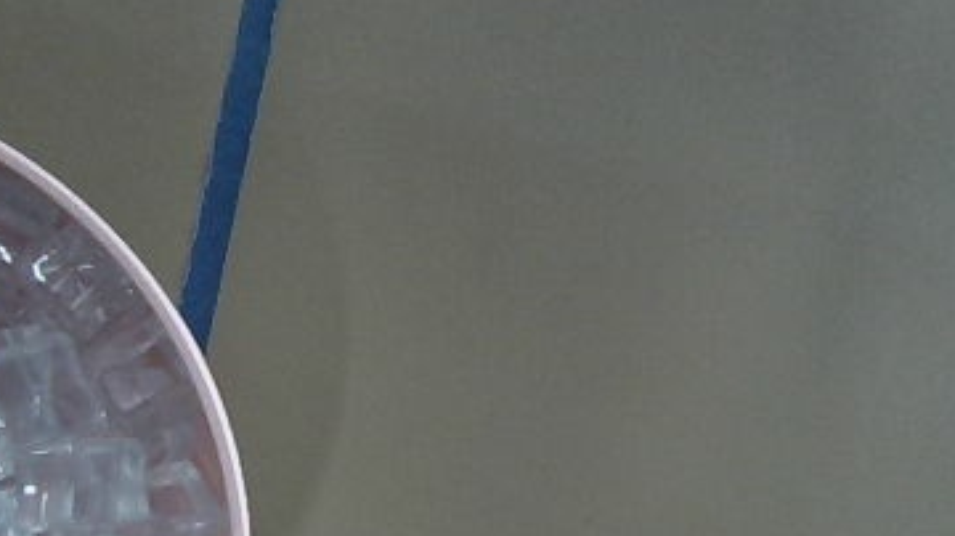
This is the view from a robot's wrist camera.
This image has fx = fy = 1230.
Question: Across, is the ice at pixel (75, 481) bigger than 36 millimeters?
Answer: no

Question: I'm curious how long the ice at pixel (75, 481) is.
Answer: close to 3.0 centimeters

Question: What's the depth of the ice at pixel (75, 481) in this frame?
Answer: 29.5 centimeters from the camera.

